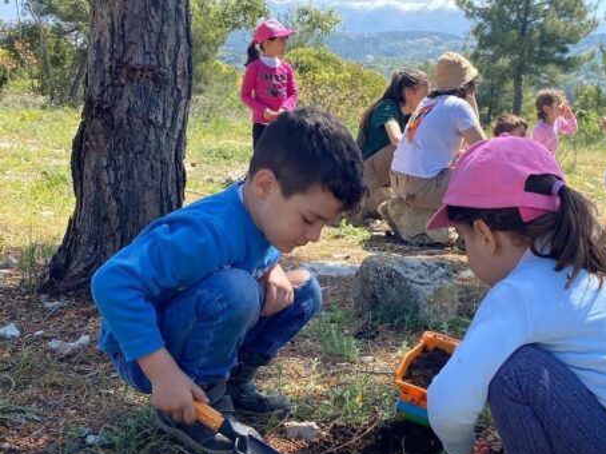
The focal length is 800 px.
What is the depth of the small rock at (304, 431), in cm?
243.2
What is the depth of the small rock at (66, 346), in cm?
302.5
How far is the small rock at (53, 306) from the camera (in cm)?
343.1
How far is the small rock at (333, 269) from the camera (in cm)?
470.3
